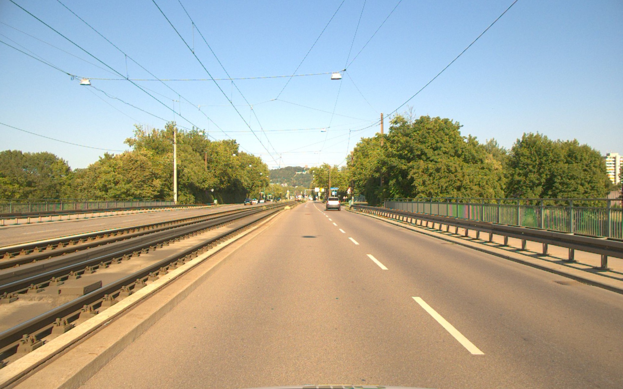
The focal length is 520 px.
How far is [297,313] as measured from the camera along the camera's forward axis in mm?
6951

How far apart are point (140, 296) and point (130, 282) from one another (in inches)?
50.3

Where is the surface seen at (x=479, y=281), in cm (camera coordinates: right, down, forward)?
(304, 160, 977)

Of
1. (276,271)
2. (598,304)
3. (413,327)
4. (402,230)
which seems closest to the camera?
(413,327)

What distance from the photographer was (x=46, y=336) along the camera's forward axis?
5713 millimetres

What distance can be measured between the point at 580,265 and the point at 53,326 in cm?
1037

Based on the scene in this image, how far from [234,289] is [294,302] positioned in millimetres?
1305

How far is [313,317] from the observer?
6.75m

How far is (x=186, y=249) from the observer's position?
14.5 m

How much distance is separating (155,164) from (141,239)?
2638 inches

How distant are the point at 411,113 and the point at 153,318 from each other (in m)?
58.7

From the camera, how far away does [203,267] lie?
10.1 meters

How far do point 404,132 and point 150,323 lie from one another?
184 ft

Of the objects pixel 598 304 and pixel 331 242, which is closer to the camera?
pixel 598 304

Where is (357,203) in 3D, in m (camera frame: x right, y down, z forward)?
(4.69, 1.32, 60.18)

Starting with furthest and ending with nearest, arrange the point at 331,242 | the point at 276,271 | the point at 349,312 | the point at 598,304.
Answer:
the point at 331,242 → the point at 276,271 → the point at 598,304 → the point at 349,312

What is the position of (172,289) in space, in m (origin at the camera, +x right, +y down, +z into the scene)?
(-2.15, 1.39, 7.78)

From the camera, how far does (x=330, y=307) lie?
7192 mm

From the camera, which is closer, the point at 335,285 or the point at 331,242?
the point at 335,285

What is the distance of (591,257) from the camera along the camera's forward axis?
12.7m

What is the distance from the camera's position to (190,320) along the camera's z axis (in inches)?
253

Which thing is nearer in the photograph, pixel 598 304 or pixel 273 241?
pixel 598 304

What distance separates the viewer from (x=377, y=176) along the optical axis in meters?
73.9
